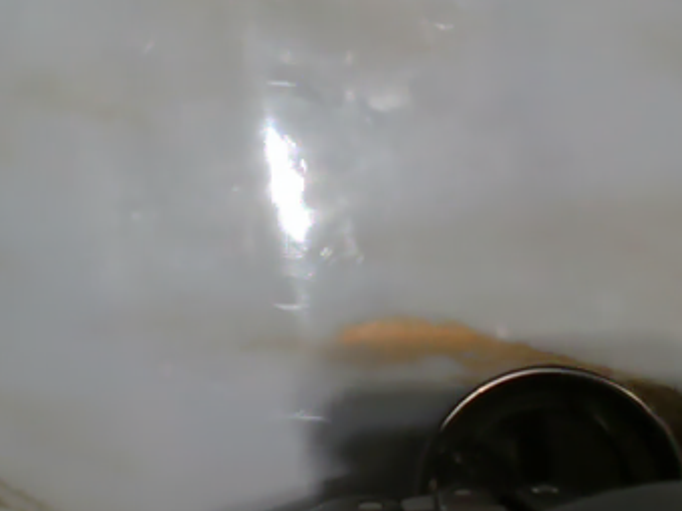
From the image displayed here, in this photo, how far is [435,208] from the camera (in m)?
0.220

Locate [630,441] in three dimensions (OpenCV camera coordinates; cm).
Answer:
(6.5, 4.2, 20.8)

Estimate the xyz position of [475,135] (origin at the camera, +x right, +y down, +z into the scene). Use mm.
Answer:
(32, -29, 221)

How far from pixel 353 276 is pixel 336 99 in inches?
1.69

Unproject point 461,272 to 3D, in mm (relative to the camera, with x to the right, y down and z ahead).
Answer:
(29, 4, 219)

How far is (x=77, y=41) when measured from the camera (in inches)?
8.66

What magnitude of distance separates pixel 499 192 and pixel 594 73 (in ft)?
0.120

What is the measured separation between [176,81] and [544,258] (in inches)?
3.88

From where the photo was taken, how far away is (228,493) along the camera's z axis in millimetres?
215

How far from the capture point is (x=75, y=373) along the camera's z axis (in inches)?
8.48

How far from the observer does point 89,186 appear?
0.715 ft

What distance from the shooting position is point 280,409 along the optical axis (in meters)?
0.216

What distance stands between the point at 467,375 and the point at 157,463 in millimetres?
77

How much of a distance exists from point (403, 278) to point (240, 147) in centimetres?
5.0

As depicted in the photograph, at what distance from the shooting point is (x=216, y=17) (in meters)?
0.221

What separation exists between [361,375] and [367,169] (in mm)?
49

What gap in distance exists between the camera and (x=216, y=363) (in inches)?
8.52

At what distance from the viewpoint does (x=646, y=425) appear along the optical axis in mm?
209
